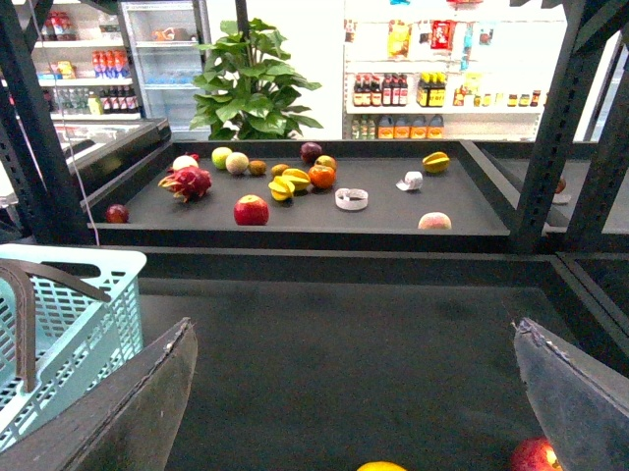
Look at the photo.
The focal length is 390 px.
Weighing the red fruit @ <191, 182> against the dark display tray @ <341, 360> for camera distance, the nearer is the dark display tray.
The breadth of the red fruit @ <191, 182> is about 0.110 meters.
Measured from the camera, the red apple @ <252, 208> is 1.023 meters away.
The direct distance between the red fruit @ <191, 182> and the dark display tray @ <341, 360> works out to 0.797 meters.
